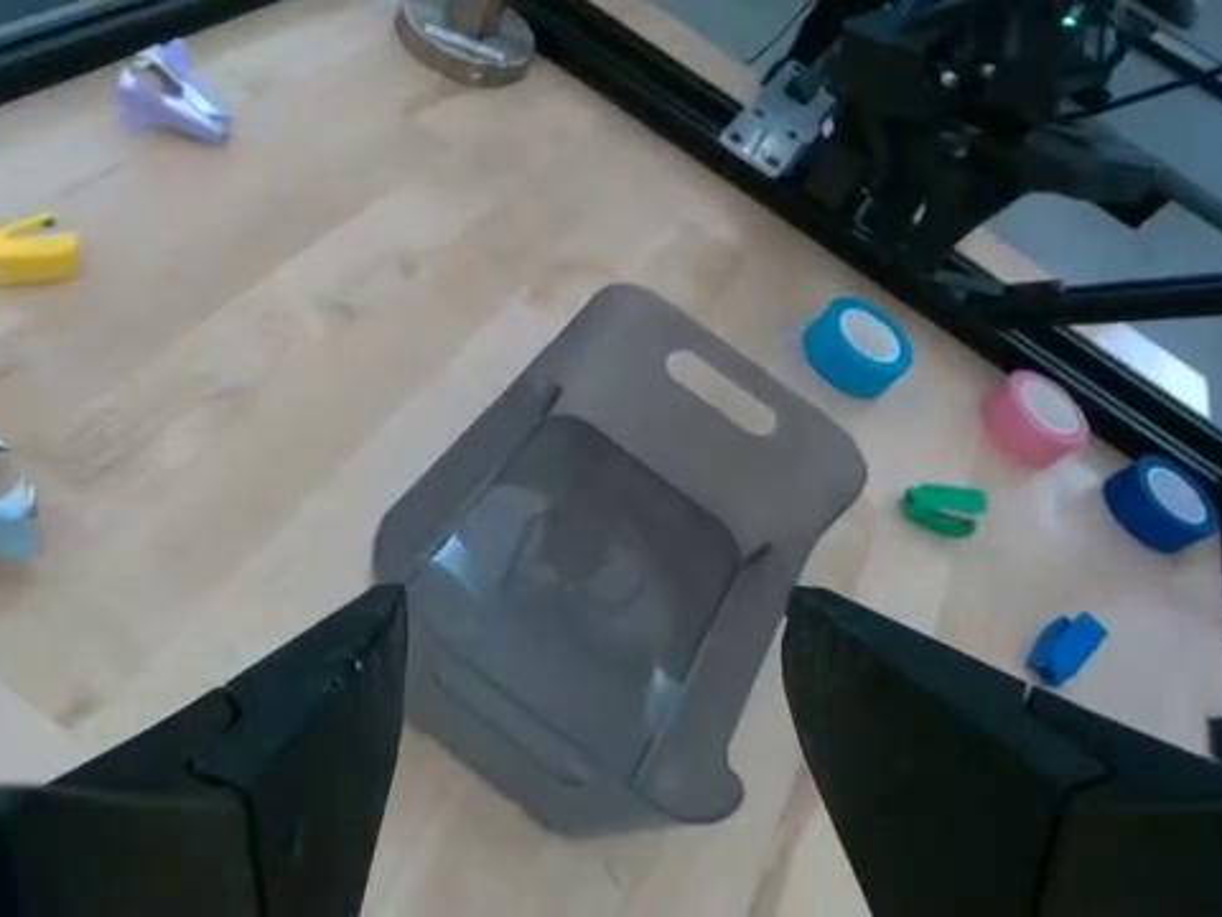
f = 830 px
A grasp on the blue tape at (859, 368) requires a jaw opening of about 60 mm.
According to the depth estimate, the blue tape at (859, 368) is 496 mm from the camera.
